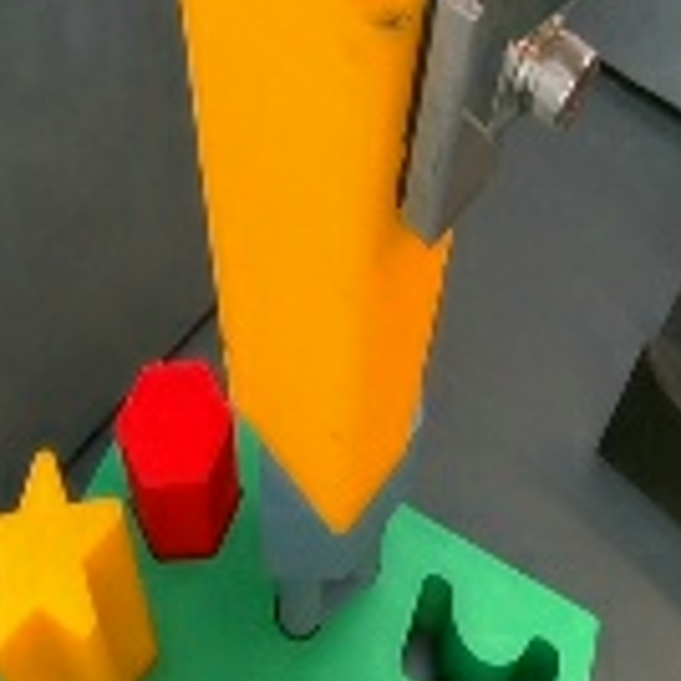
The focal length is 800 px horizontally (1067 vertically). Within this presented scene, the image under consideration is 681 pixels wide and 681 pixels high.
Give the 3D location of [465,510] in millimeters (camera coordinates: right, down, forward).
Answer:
(66, 68, 445)

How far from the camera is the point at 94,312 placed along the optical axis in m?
0.439

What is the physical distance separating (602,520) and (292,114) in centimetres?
36.1

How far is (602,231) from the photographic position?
0.540 meters

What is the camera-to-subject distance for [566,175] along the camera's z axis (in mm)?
562

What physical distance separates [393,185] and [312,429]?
0.079 m

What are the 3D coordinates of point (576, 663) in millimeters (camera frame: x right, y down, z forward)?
(100, 103, 361)

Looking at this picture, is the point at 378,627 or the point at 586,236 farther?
the point at 586,236

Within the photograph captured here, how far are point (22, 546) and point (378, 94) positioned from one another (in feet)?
0.646

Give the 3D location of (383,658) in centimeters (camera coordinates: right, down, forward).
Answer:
(1.8, 10.1, 35.5)

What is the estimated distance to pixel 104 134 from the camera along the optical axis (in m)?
0.436

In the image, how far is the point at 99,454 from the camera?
442 millimetres

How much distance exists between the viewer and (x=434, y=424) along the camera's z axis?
467mm

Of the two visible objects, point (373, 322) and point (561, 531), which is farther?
point (561, 531)

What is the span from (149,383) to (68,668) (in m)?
0.101

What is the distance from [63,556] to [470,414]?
27.0cm

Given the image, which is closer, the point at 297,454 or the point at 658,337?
the point at 297,454

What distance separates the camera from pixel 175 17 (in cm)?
45.8

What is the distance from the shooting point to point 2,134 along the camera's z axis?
0.401 meters

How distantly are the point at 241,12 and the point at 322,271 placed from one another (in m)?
0.042

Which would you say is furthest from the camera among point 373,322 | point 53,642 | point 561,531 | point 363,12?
point 561,531

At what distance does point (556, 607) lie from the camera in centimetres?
37.1

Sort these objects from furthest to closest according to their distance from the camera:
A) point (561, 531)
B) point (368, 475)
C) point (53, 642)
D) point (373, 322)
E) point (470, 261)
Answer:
point (470, 261) → point (561, 531) → point (53, 642) → point (368, 475) → point (373, 322)
